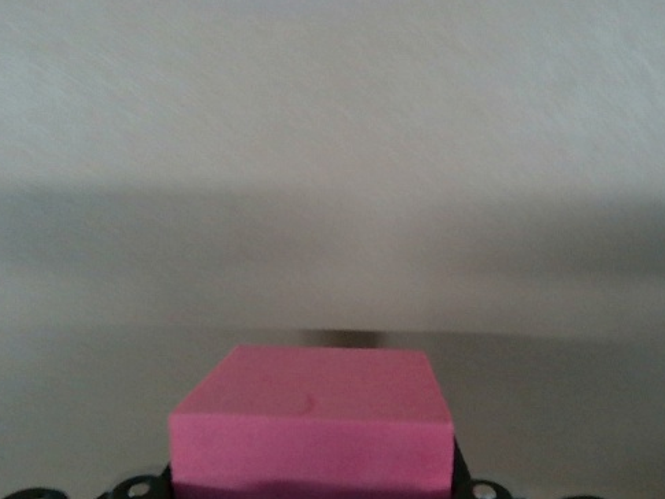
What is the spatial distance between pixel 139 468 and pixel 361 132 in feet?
0.523

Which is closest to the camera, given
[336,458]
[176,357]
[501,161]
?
[336,458]

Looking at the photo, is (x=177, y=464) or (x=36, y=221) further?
(x=36, y=221)

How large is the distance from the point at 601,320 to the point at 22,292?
21.7cm

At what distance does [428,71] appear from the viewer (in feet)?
0.589

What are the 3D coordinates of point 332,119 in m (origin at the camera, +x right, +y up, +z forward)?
(0.000, 0.045, 0.185)

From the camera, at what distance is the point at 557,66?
17.6cm

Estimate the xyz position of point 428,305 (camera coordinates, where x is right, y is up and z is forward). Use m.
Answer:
(0.036, -0.020, 0.194)

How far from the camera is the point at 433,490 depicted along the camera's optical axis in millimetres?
110

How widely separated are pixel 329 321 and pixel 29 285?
11.4cm

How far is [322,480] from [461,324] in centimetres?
9.9

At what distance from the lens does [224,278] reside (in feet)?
0.652

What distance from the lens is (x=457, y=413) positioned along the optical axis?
201mm

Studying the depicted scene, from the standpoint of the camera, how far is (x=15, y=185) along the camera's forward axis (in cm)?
19.8

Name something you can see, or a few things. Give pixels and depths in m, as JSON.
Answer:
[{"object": "red block", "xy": [311, 448], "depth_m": 0.111}]

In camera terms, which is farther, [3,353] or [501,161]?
[3,353]

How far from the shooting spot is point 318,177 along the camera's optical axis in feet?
0.620

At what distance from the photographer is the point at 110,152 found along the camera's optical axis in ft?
0.635
